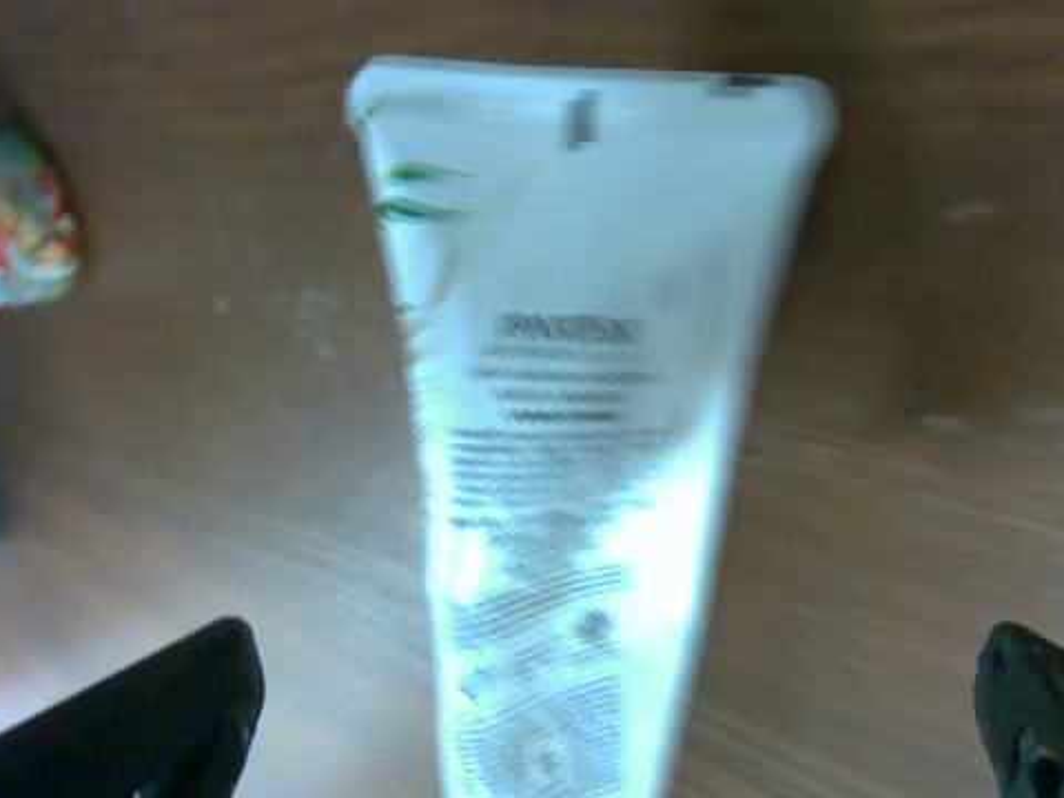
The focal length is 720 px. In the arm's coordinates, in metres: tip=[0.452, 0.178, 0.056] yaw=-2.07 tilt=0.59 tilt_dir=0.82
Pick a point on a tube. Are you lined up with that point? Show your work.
Tube: at (588, 191)
Where the gripper would land: (785, 495)
Offset right in the image ≈ -0.023 m
Offset up in the image ≈ 0.059 m
Image right, in the arm's axes = (cos(yaw), sin(yaw)) = (cos(-2.07), sin(-2.07)) = (-0.479, -0.878)
Image up, in the arm's axes = (-sin(yaw), cos(yaw)) = (0.878, -0.479)
Move = offset right × image right + offset up × image up = -0.023 × (-0.479, -0.878) + 0.059 × (0.878, -0.479) = (0.063, -0.008) m
New position = tip + move = (0.452, 0.178) + (0.063, -0.008) = (0.515, 0.170) m
Distance to move = √(0.063² + (-0.008)²) = 0.064 m
Lined up (within 0.02 m)? 0.064 ≥ 0.02, so no
